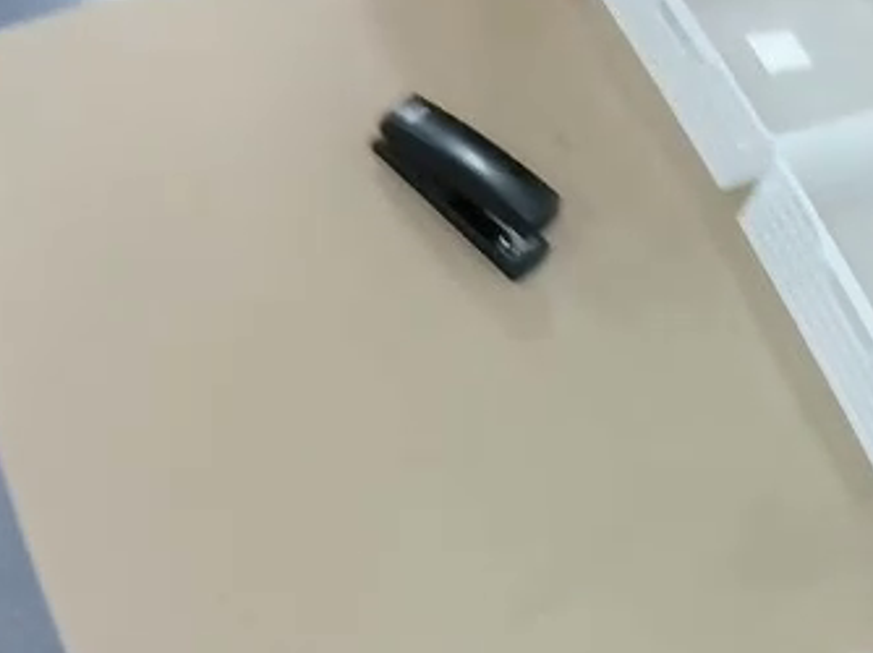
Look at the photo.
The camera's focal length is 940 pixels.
Please report the distance between the lens and the bare table at (346, 515). Give it in centimeters. Digits only. Answer: 46.5
What is the longest measurement of the black stapler at (466, 189)? Give it in centimeters. Digits only. Answer: 11.9
how far away is the black stapler at (466, 189) from the camera in this shot
Give it in centimeters. Digits only. Answer: 50.4
